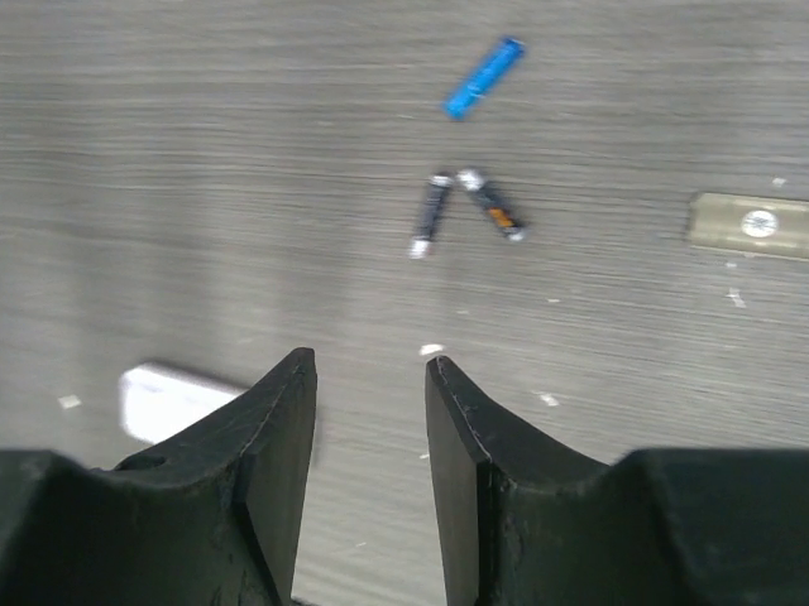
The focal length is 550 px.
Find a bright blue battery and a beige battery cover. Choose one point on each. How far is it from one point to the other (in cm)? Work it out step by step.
Bright blue battery: at (508, 51), depth ≈ 24.3 cm
Beige battery cover: at (761, 226), depth ≈ 22.9 cm
Difference in the image plane ≈ 13.1 cm
Depth difference = 24.3 - 22.9 = 1.4 cm
Straight-line distance = √(difference in the image plane² + depth difference²) = √(13.1² + 1.4²) = 13.2 cm
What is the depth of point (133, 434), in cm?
38.2
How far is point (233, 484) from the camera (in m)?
0.07
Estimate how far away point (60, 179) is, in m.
0.36
